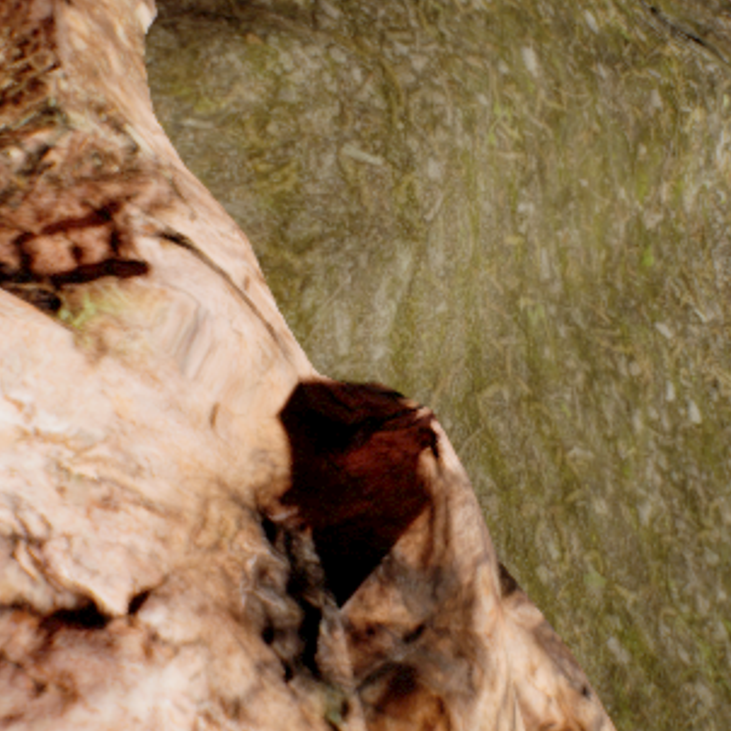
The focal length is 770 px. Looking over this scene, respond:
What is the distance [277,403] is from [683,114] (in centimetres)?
2847

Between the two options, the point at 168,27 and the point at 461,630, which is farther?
the point at 168,27

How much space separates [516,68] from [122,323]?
1861 cm

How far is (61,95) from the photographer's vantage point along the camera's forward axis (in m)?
13.3

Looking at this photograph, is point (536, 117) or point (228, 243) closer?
point (228, 243)

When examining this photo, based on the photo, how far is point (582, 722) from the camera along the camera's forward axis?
14.0 m

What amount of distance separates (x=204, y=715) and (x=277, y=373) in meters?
6.25

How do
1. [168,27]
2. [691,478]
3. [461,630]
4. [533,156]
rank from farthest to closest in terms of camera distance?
[691,478] > [533,156] > [168,27] > [461,630]

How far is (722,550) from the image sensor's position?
2533 centimetres

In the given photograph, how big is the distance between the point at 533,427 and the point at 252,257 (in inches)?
396

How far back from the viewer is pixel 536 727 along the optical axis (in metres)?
13.9

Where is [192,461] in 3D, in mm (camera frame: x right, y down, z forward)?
(-2495, 1405, 12210)

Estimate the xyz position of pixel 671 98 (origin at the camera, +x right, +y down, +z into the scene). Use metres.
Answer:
(14.26, -12.40, 33.65)

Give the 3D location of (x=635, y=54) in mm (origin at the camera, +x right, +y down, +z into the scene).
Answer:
(12145, -13925, 32604)

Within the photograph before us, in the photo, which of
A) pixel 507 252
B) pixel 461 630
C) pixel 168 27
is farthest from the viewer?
pixel 507 252

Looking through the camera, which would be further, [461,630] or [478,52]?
[478,52]

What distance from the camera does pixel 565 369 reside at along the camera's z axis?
2399 centimetres

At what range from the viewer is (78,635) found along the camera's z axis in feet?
29.3

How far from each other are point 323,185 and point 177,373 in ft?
21.8

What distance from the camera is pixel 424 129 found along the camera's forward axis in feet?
65.3

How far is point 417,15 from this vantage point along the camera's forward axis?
22306 mm

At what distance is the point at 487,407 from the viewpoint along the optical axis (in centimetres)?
2052

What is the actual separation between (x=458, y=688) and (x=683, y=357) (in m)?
22.2
